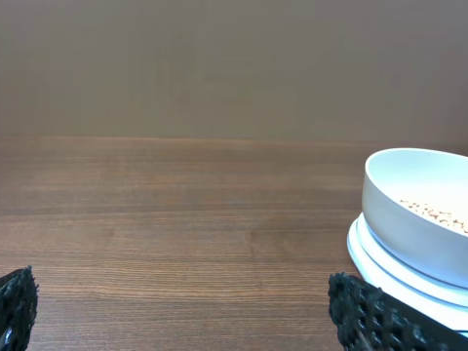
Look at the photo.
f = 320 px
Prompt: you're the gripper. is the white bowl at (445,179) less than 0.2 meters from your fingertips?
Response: no

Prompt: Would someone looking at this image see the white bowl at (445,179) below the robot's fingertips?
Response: no

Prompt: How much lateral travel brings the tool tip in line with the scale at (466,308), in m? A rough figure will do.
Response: 0.23 to the right

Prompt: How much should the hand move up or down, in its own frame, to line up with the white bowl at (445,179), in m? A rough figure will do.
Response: 0.09 down

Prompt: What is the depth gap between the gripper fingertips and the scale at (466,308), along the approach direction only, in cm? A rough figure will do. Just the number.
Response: 12

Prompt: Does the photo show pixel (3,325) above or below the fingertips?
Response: below

